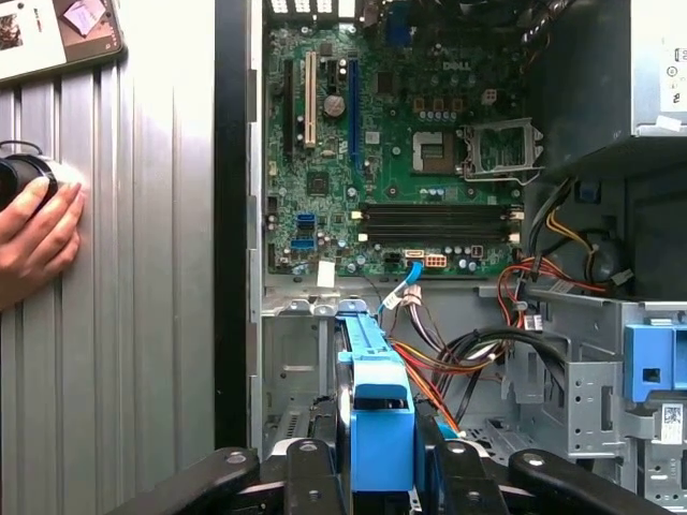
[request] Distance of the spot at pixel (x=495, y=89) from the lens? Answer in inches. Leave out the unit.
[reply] 15.8
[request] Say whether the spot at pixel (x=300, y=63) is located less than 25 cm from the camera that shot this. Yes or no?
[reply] no
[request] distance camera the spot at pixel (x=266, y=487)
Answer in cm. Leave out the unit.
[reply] 10.0
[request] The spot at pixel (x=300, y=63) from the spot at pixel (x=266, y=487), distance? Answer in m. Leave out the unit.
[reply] 0.387
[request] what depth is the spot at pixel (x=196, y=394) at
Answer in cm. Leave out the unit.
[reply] 42.0
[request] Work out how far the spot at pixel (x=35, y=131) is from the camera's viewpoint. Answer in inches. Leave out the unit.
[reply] 16.5
